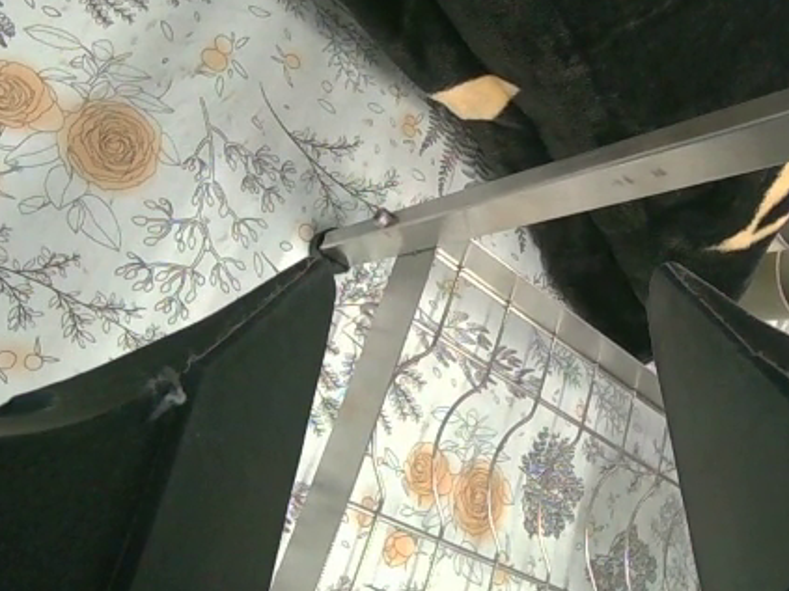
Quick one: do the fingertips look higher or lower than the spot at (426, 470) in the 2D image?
The fingertips are higher in the 2D image.
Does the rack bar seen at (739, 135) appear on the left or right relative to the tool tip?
Pretty sure it's right.
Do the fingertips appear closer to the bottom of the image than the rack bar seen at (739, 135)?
Yes.
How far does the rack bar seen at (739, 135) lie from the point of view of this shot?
Its depth is about 19.5 cm.
